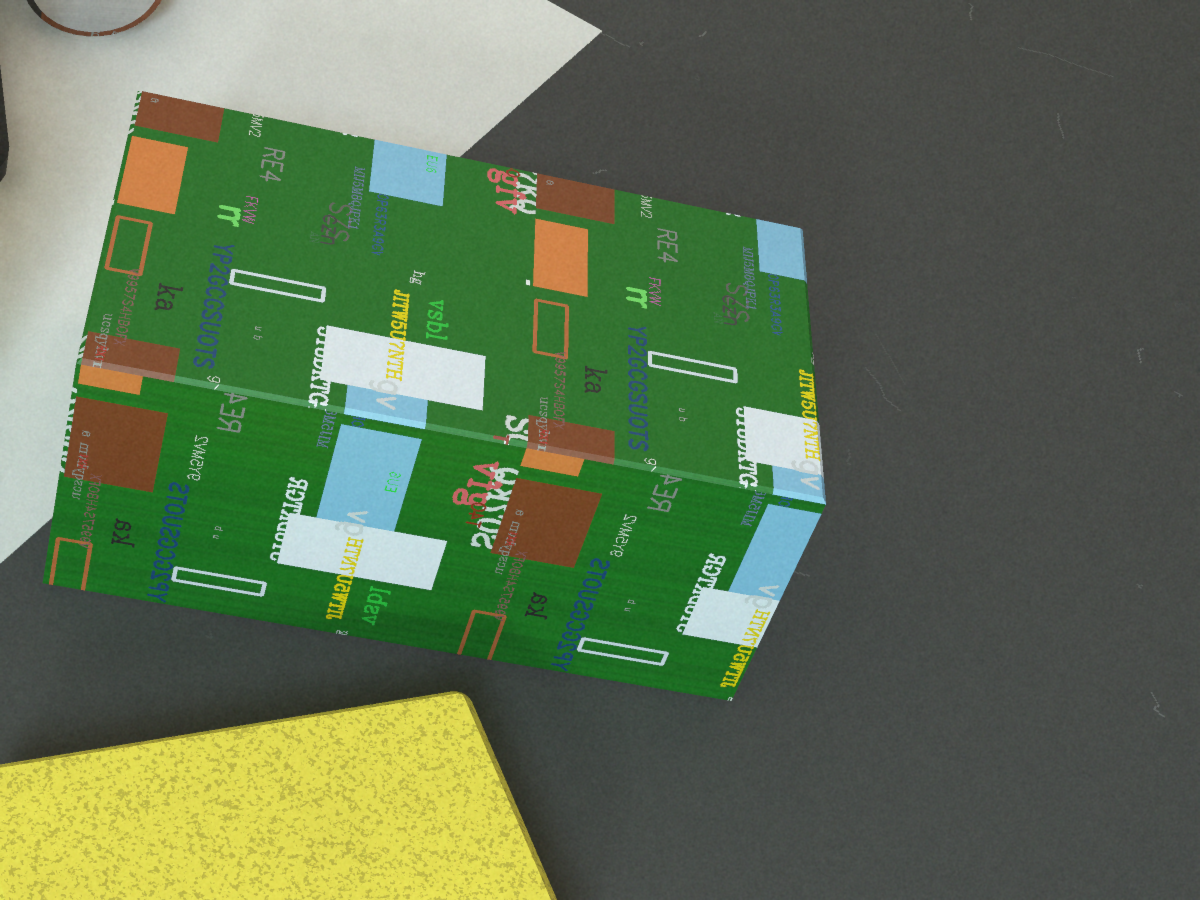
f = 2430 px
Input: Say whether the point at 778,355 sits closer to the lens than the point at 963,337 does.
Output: Yes.
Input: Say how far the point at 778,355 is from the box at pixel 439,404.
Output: 2.8 inches.
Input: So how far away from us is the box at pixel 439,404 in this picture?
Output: 16.7 inches.
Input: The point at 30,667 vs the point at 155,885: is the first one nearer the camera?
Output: No.
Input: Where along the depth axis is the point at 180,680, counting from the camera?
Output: 17.5 inches.
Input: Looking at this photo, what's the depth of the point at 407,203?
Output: 18.1 inches.
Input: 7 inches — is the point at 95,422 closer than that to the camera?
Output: No.
